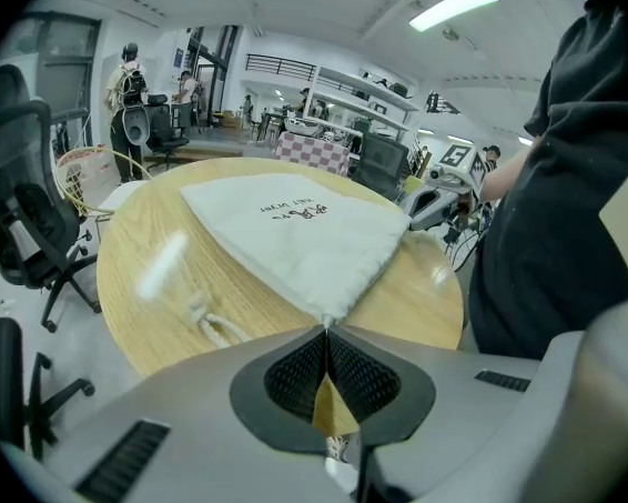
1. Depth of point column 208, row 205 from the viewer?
20.5 centimetres
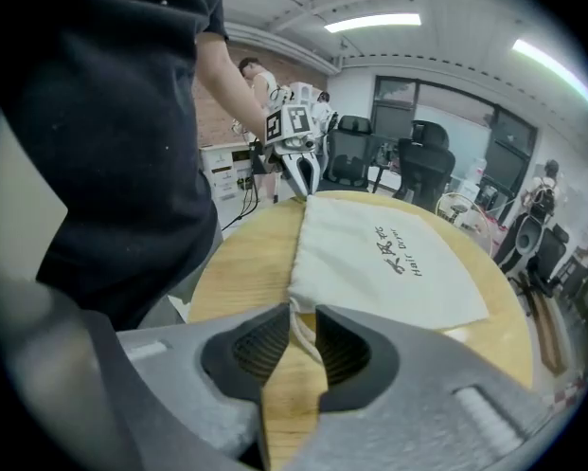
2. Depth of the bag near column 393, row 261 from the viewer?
17.7 centimetres
